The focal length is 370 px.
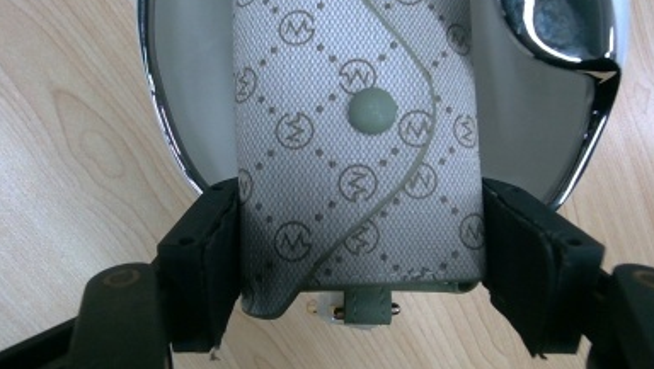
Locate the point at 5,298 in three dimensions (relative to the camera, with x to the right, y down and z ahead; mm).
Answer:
(-150, 53, 174)

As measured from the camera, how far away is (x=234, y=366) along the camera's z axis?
20.6 centimetres

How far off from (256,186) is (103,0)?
5.39 inches

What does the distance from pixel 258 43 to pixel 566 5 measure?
6.4cm

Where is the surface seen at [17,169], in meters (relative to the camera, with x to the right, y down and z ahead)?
(-0.137, -0.007, 0.164)

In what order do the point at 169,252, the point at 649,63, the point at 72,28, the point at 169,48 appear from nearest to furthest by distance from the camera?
the point at 169,252 < the point at 169,48 < the point at 72,28 < the point at 649,63

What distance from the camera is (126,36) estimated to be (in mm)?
162

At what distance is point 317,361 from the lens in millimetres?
217

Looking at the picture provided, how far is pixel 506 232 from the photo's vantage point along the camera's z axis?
79 mm

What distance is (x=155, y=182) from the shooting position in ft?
0.582

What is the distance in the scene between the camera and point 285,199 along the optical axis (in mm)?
79

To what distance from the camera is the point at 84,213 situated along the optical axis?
17.4 centimetres

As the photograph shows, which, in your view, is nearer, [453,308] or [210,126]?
[210,126]

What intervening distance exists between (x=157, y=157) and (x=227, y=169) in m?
0.083

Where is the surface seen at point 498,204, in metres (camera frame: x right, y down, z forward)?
(0.038, 0.004, 0.081)

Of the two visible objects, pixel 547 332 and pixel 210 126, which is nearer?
pixel 547 332

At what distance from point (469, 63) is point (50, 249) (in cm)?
19.5

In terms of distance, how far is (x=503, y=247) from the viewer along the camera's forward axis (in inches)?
3.14

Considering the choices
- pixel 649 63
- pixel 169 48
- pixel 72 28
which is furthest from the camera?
pixel 649 63

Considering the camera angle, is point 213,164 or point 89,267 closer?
point 213,164

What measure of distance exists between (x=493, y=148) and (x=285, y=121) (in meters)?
0.077

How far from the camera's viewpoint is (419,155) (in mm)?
80

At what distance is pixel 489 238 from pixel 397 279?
0.024 m
